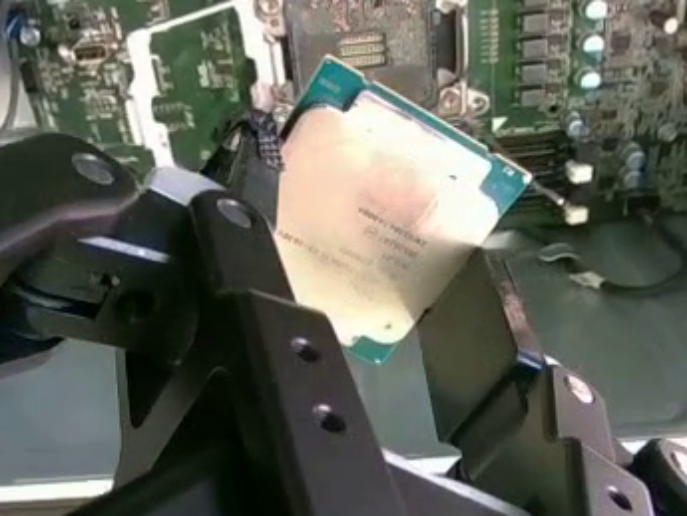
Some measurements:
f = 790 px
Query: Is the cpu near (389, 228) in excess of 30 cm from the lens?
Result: nope
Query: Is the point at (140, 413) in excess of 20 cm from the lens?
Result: nope
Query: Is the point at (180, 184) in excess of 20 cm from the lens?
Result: nope
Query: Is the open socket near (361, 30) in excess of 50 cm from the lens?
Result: nope
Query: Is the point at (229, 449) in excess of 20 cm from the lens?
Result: nope
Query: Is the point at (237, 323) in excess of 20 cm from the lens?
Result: nope
